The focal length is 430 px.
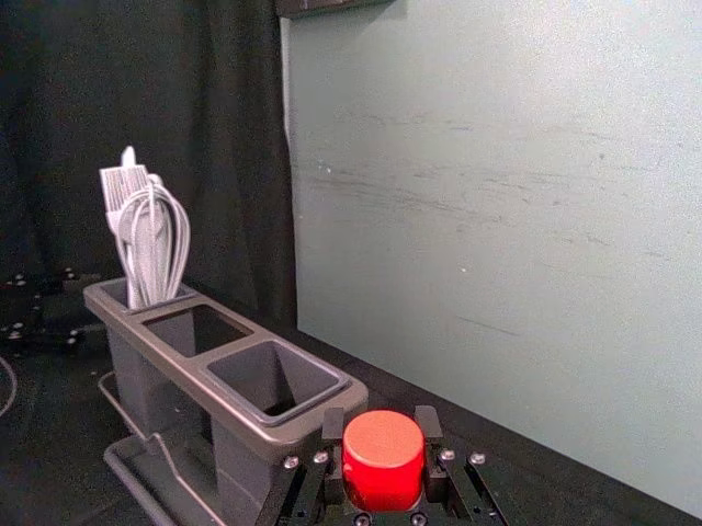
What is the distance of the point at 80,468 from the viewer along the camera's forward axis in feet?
1.184

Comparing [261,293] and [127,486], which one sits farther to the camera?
[261,293]

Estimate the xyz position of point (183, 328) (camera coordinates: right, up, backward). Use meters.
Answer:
(-0.104, -0.040, -0.269)

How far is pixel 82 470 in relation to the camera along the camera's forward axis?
1.176ft

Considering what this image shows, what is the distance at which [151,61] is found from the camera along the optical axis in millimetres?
807

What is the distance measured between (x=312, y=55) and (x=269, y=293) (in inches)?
20.98

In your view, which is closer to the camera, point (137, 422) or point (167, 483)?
point (137, 422)

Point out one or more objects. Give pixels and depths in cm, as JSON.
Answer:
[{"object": "red cap", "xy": [382, 459], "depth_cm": 13.1}]

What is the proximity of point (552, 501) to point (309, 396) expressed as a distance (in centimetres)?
24.6

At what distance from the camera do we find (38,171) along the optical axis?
75.1cm

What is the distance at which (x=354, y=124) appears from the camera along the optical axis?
32.82 inches

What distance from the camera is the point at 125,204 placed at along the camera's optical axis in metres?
0.281

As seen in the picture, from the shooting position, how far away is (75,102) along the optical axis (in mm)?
761

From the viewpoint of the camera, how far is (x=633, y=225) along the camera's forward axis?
574 millimetres

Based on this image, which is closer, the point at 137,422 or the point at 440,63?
the point at 137,422

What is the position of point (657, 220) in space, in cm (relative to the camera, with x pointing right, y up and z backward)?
(39.9, 5.6, -55.6)

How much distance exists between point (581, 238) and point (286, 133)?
24.96 inches

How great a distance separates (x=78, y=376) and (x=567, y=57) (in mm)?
729
